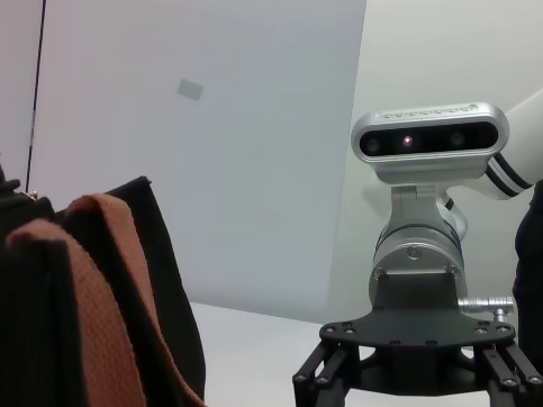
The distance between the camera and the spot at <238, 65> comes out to 87.7 cm.
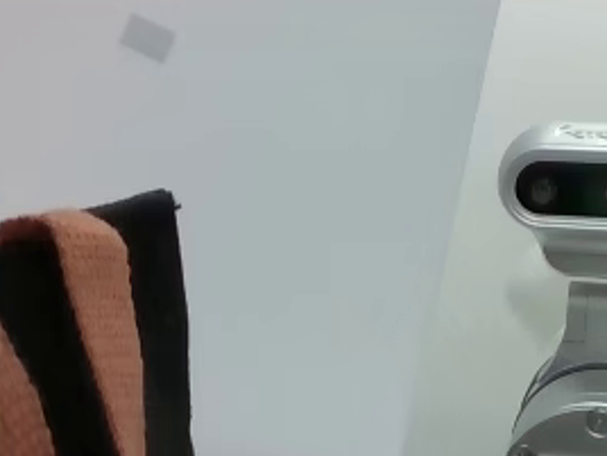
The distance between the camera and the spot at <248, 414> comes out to 87.7 cm.
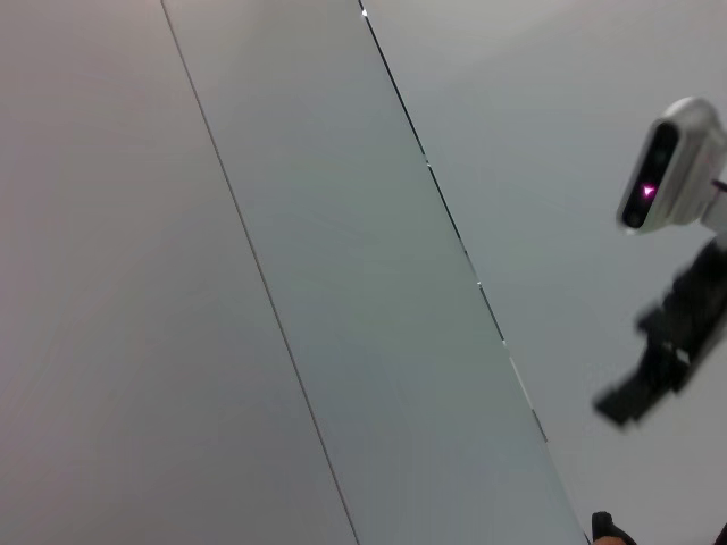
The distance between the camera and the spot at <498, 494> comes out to 82.2 cm.
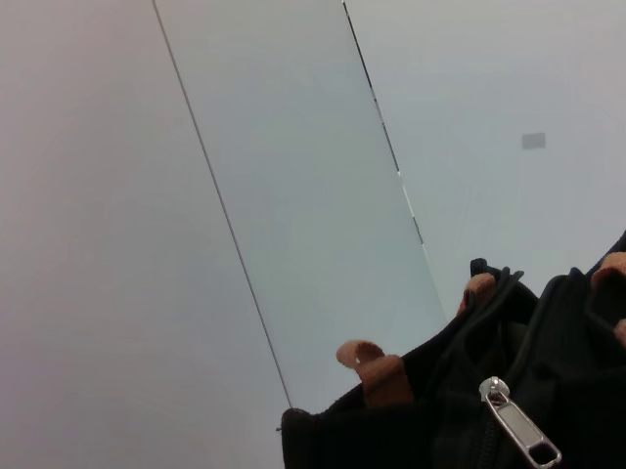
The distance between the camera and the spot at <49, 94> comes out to 49.8 cm.
